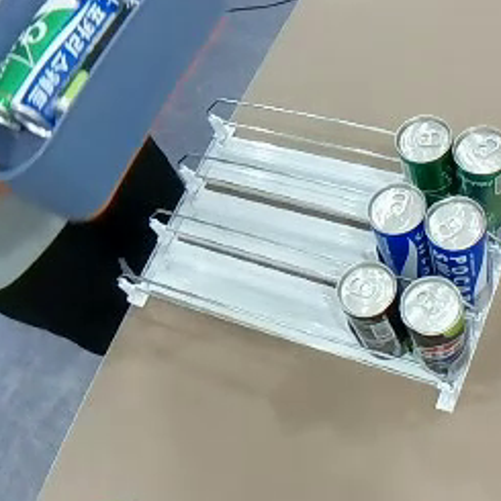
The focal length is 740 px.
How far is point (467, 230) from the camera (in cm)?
59.9
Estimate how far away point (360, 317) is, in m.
0.61
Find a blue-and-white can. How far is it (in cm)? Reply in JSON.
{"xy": [454, 225], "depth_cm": 60.2}
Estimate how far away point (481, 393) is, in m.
0.68
